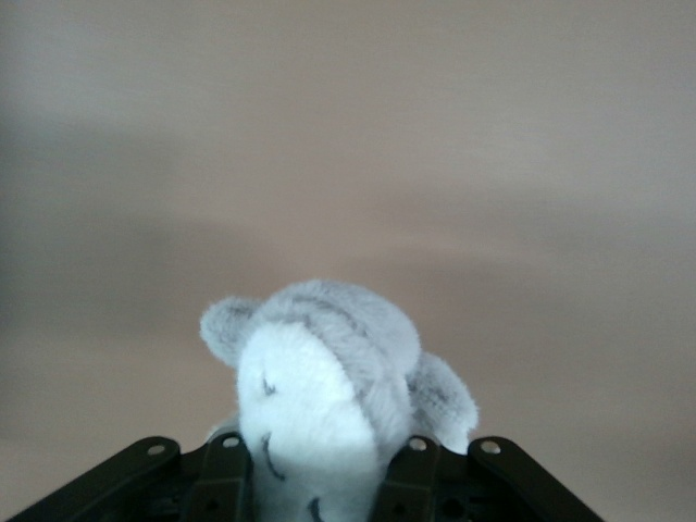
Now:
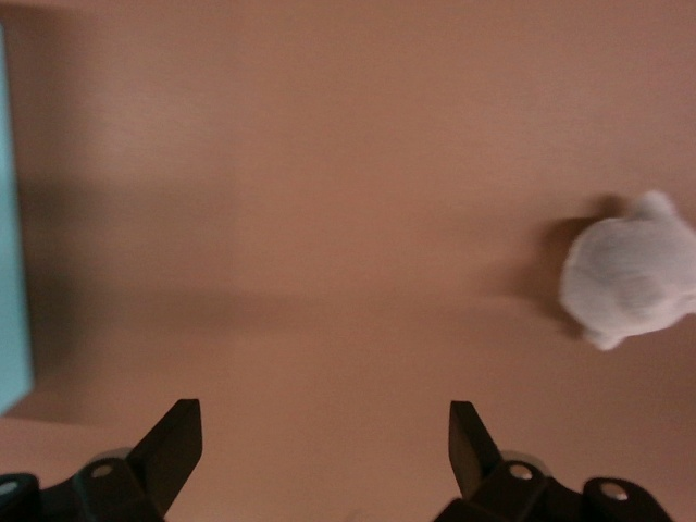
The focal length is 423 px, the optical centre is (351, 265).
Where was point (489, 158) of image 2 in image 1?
[445, 193]
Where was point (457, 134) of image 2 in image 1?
[415, 165]
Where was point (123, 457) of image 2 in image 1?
on the gripper
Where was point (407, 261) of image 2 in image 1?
hidden
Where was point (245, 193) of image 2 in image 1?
[187, 205]
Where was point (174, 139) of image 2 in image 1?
[109, 140]
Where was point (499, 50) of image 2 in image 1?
[464, 86]
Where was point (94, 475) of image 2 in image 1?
on the gripper
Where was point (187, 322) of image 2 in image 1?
[115, 336]
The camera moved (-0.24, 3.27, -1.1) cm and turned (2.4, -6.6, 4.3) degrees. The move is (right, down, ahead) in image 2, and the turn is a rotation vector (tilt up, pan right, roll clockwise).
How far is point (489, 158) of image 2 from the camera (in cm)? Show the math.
Match in image 1: (445, 193)
Lens distortion: small
Corrected for the turn = (445, 193) rotated by (-2.4, 6.6, -4.3) degrees = (492, 200)
Disparity in y = 200 − 158 = 42 px
Pixels from centre = 200 − 265 = -65 px
Depth = (focal length × move down − pixels from centre × move ahead) ÷ disparity = (423 × 3.27 − (-65) × (-1.1)) ÷ 42 = (1383.21 − 71.5) ÷ 42 = 1311.71 ÷ 42 = 31.2 cm
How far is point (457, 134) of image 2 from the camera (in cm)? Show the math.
Match in image 1: (415, 165)
Lens distortion: small
Corrected for the turn = (415, 165) rotated by (-2.4, 6.6, -4.3) degrees = (458, 175)
Disparity in y = 175 − 134 = 41 px
Pixels from centre = 175 − 265 = -90 px
Depth = (focal length × move down − pixels from centre × move ahead) ÷ disparity = (423 × 3.27 − (-90) × (-1.1)) ÷ 41 = (1383.21 − 99) ÷ 41 = 1284.21 ÷ 41 = 31.3 cm
